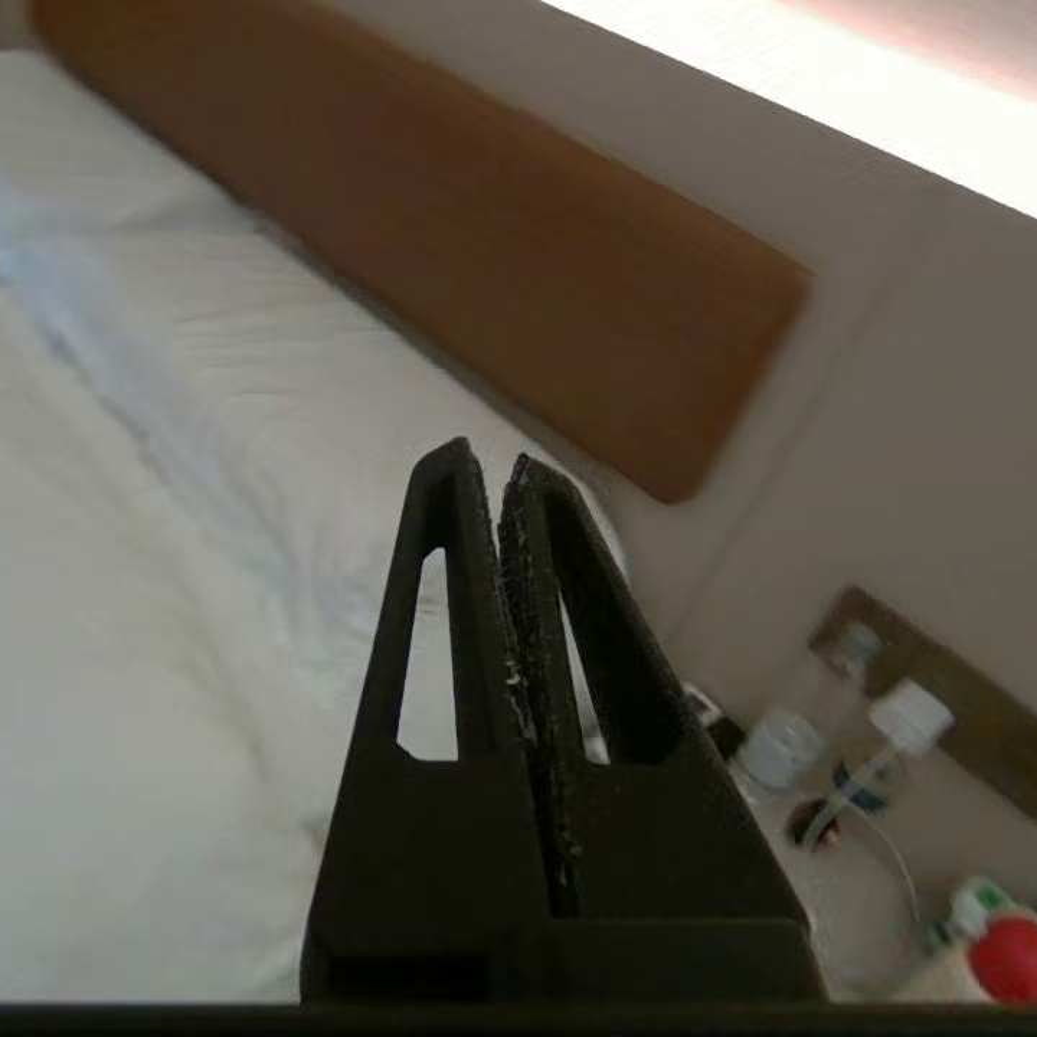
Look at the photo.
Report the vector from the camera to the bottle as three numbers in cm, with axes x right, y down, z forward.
(41.2, 21.4, 101.1)
